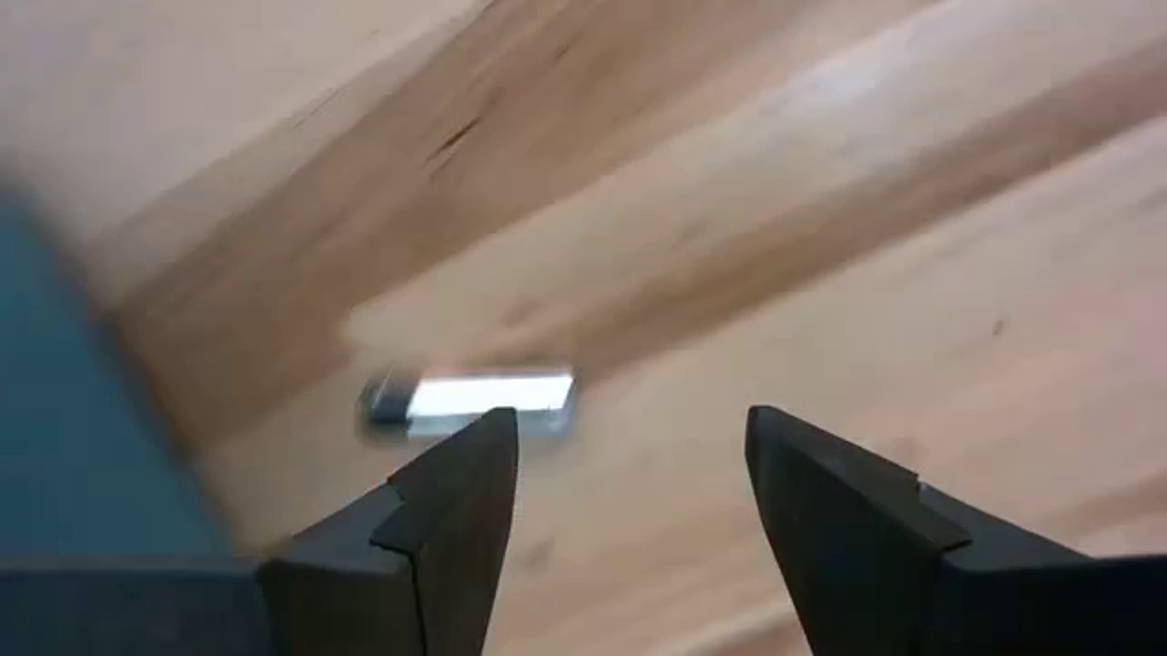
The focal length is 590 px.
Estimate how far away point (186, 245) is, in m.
0.136
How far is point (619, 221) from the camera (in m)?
0.132
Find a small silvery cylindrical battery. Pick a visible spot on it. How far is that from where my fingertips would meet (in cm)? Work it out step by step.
Where the fingertips would meet: at (642, 435), depth ≈ 11.0 cm
Small silvery cylindrical battery: at (423, 403), depth ≈ 14.7 cm
Ahead = object depth - fingertip depth = 14.7 - 11.0 = 3.7 cm
Right of the fingertips ≈ -5.1 cm
Down from the fingertips ≈ -0.1 cm
Straight-line distance = √(ahead² + right² + down²) = √(3.7² + (-5.1)² + (-0.1)²) = 6.3 cm
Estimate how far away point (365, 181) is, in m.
0.131
